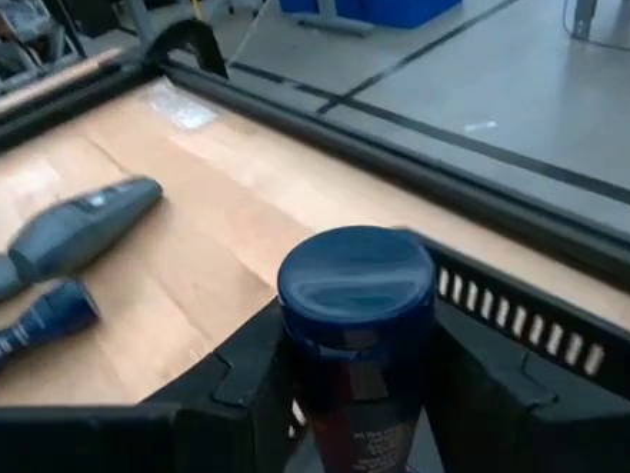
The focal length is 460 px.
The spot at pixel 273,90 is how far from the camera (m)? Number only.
2.46
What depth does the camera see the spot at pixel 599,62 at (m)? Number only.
2.13
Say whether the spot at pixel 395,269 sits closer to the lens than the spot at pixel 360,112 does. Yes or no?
yes
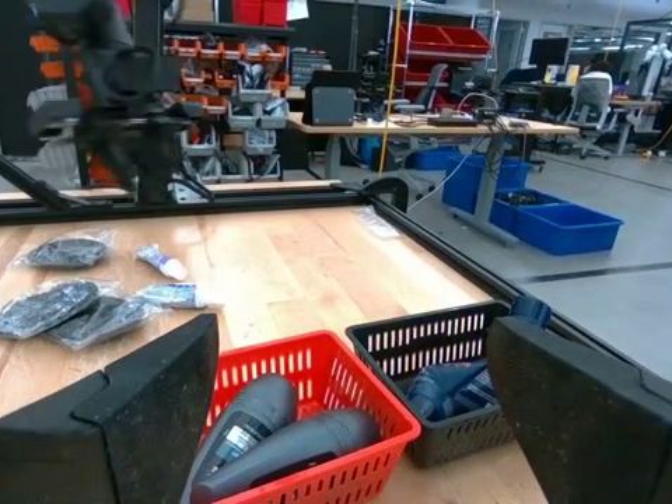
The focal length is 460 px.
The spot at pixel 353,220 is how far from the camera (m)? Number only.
0.73
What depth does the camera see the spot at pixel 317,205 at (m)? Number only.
0.79
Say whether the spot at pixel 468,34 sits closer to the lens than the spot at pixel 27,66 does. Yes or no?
no
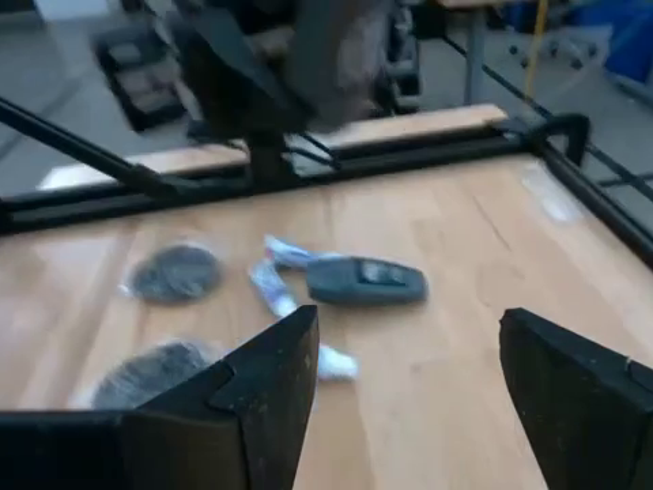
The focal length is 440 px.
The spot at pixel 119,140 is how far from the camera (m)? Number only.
2.81
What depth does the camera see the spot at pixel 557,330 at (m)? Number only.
0.08
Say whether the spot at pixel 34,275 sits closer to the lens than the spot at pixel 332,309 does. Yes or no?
no
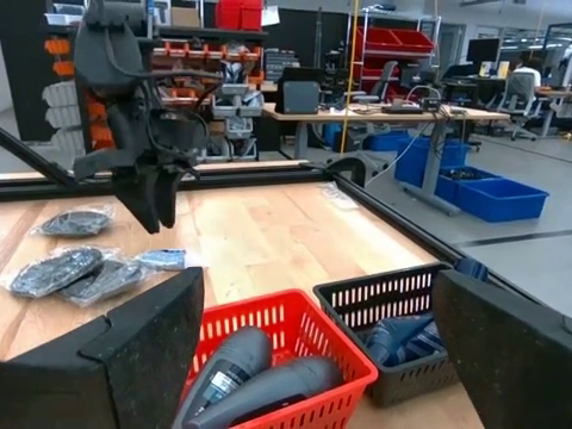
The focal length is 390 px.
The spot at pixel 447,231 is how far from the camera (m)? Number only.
2.71
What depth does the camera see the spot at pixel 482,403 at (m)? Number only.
0.08
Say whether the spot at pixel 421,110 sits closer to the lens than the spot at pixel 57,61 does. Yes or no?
no
